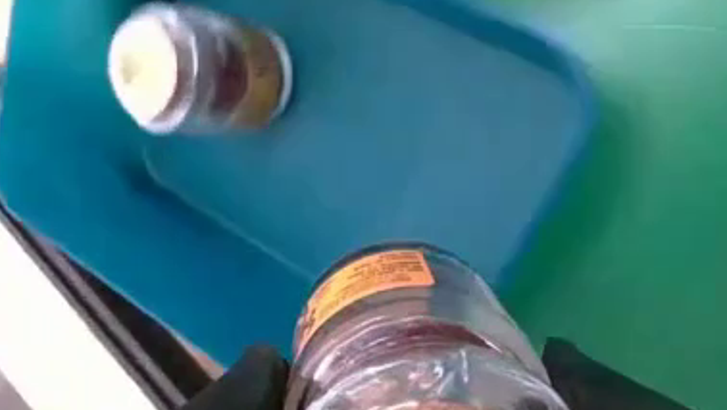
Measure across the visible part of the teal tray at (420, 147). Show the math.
Actual size ≈ 17.6 cm
Edge pixels: (11, 44), (519, 255)
Apparent size = √((519 - 11)² + (255 - 44)²) = 550 px
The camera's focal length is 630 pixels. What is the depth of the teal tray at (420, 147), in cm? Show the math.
Distance from the camera = focal length · actual size / apparent size = 630 · 17.6 / 550 = 20.2 cm
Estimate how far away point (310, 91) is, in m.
0.225
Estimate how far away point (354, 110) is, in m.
0.218
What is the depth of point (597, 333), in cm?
19.0
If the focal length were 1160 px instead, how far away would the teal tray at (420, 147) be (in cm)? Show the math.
Distance from the camera = focal length · actual size / apparent size = 1160 · 17.6 / 550 = 37.1 cm
